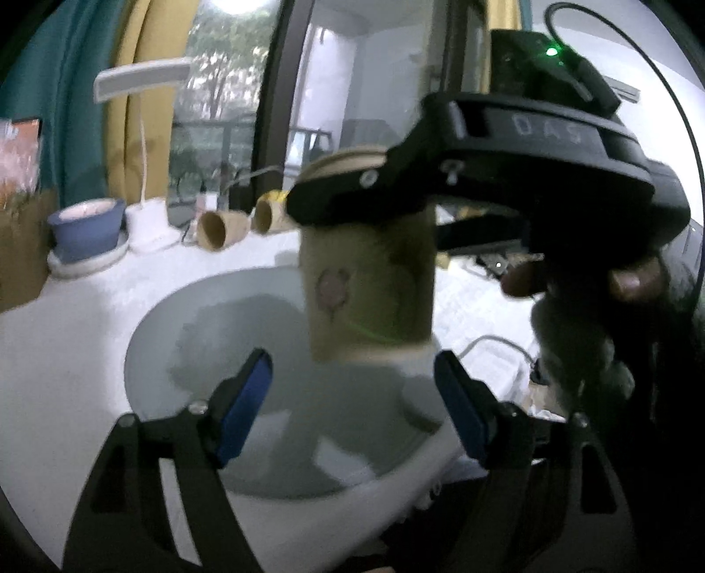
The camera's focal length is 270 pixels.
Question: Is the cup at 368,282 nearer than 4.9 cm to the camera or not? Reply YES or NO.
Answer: NO

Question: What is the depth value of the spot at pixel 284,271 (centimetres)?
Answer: around 37.8 cm

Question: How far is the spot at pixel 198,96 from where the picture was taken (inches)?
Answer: around 18.0 in

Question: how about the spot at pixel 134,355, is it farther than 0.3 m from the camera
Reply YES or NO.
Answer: NO

